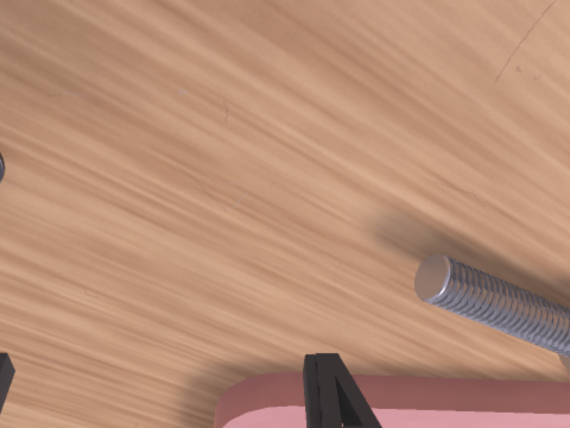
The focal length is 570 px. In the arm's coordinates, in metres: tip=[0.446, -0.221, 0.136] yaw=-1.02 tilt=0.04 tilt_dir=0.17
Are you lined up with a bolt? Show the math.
Bolt: at (534, 319)
Where the gripper would land: (179, 207)
Error right in the image ≈ 0.112 m
Error up in the image ≈ -0.030 m
Image right, in the arm's axes = (cos(yaw), sin(yaw)) = (cos(-1.02), sin(-1.02)) = (0.523, -0.852)
Image up, in the arm's axes = (-sin(yaw), cos(yaw)) = (0.852, 0.523)
Move = error right × image right + error up × image up = 0.112 × (0.523, -0.852) + (-0.030) × (0.852, 0.523) = (0.033, -0.111) m
Goal = tip + move = (0.446, -0.221) + (0.033, -0.111) = (0.479, -0.332) m
Length of the move = √(0.033² + (-0.111)²) = 0.116 m
Lined up (within 0.02 m)? 0.116 ≥ 0.02, so no
